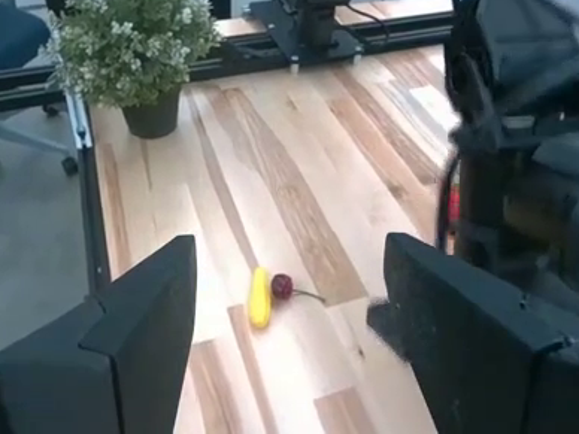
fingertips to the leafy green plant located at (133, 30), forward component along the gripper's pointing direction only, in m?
0.418 metres.
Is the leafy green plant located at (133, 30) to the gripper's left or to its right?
Left.
